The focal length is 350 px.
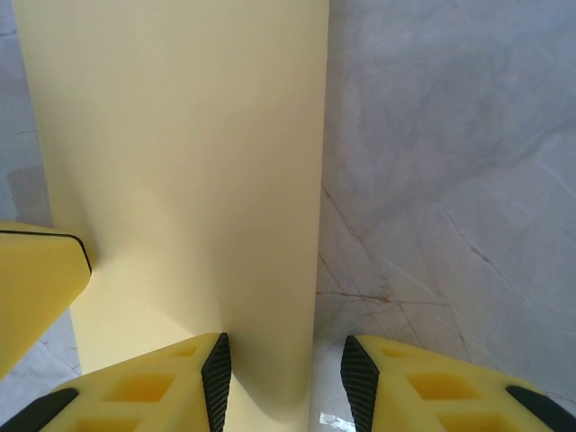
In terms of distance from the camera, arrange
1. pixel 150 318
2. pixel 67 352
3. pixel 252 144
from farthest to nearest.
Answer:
pixel 67 352 > pixel 150 318 > pixel 252 144

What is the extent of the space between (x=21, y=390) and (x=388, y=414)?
16.4 cm

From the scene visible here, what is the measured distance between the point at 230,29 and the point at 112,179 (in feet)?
0.18

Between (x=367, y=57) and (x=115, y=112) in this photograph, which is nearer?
(x=367, y=57)

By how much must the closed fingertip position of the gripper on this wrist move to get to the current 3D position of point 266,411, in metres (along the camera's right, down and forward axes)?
(-0.007, 0.023, 0.012)

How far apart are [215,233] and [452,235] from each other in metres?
0.06

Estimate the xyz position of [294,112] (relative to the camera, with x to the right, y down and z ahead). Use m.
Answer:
(0.002, -0.023, 0.078)

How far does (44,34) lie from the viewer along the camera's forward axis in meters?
0.10

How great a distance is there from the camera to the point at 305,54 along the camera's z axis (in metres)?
0.07

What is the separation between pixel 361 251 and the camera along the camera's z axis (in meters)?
0.08

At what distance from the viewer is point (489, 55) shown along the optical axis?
6.4cm

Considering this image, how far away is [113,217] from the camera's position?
0.10m

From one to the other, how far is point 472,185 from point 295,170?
37 millimetres

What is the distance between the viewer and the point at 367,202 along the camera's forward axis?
0.261 ft

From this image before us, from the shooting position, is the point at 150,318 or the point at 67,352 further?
the point at 67,352

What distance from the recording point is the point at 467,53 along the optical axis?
0.07 meters

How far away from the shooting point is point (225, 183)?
8.8cm

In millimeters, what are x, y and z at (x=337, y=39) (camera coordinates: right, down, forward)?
(11, -36, 72)

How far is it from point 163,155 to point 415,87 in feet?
0.21

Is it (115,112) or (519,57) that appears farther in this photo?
(115,112)

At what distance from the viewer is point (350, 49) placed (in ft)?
0.23

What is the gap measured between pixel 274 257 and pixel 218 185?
0.91 inches

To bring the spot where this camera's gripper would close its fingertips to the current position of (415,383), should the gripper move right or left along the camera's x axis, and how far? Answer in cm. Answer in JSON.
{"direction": "right", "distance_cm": 2.4}

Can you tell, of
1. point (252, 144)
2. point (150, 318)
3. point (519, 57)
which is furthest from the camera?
point (150, 318)

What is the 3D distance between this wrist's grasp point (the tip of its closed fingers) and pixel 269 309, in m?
0.01

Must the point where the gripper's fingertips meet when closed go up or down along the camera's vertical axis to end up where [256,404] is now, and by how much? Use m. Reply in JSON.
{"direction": "down", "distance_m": 0.021}

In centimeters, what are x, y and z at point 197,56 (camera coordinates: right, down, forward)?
(-2.0, -3.7, 8.2)
